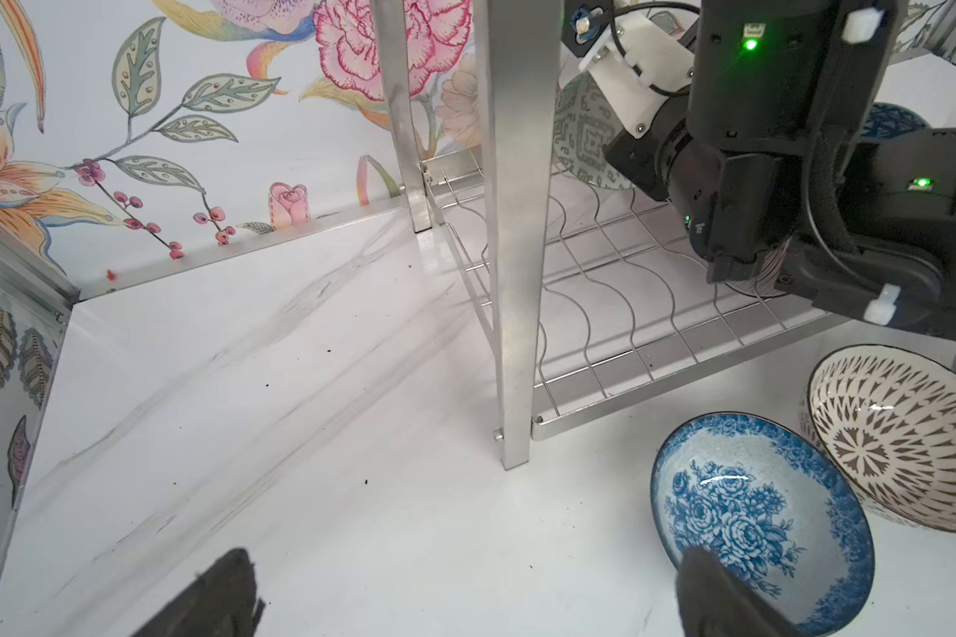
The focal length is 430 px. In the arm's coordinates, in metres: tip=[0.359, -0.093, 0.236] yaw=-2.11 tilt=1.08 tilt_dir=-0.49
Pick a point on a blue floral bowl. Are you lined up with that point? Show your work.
Blue floral bowl: pixel (761, 520)
Going straight down, the gripper lands at: (495, 627)
Error right in the image ~ 0.183 m
Error up in the image ~ 0.055 m
Image right, in the arm's axes = (cos(yaw), sin(yaw)) = (cos(-2.11), sin(-2.11)) = (-0.513, -0.858)
Image up, in the arm's axes = (-sin(yaw), cos(yaw)) = (0.858, -0.513)
Move = error right * image right + error up * image up = 0.183 * (-0.513, -0.858) + 0.055 * (0.858, -0.513) = (-0.047, -0.185) m
New position = tip + move = (0.359, -0.093) + (-0.047, -0.185) = (0.312, -0.278) m
Distance to move = sqrt((-0.047)**2 + (-0.185)**2) = 0.191 m
Lined up (within 0.02 m)? 0.191 >= 0.02, so no
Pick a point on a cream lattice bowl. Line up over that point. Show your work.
Cream lattice bowl: pixel (913, 440)
Going straight down, the gripper lands at: (495, 627)
Error right in the image ~ 0.297 m
Error up in the image ~ 0.099 m
Image right, in the arm's axes = (cos(yaw), sin(yaw)) = (cos(-2.11), sin(-2.11)) = (-0.513, -0.858)
Image up, in the arm's axes = (-sin(yaw), cos(yaw)) = (0.858, -0.513)
Move = error right * image right + error up * image up = 0.297 * (-0.513, -0.858) + 0.099 * (0.858, -0.513) = (-0.067, -0.306) m
New position = tip + move = (0.359, -0.093) + (-0.067, -0.306) = (0.292, -0.399) m
Distance to move = sqrt((-0.067)**2 + (-0.306)**2) = 0.313 m
Already lined up (within 0.02 m)? 0.313 >= 0.02, so no
